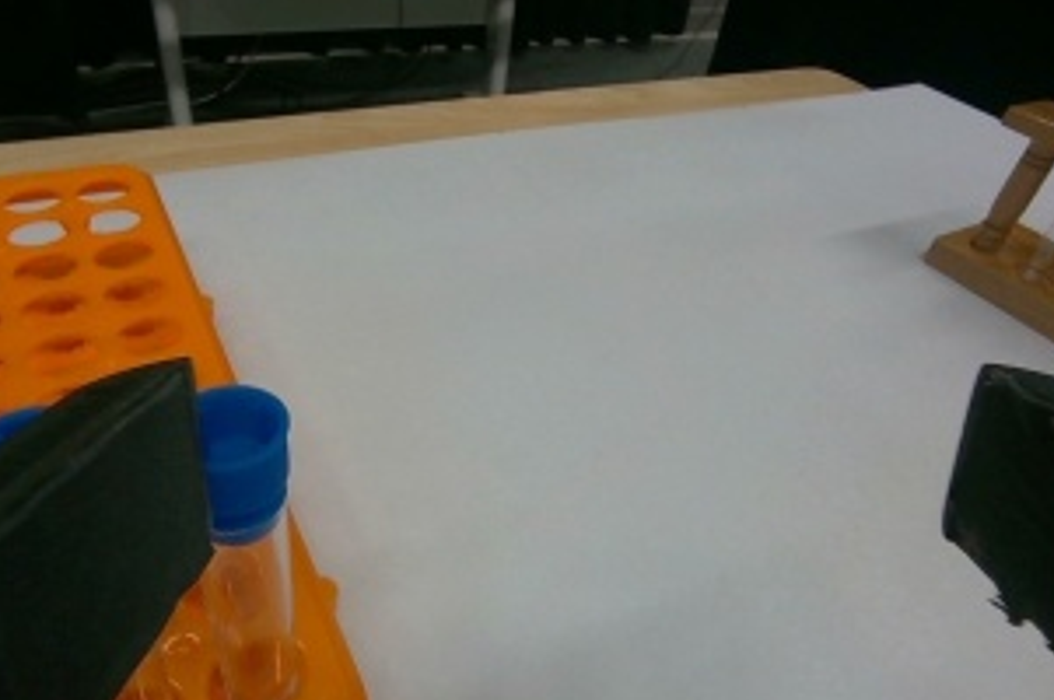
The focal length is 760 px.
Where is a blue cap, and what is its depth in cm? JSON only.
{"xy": [243, 414], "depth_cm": 10.7}
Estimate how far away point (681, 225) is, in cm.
40.2
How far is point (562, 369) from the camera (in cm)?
30.1
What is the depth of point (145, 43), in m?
1.915
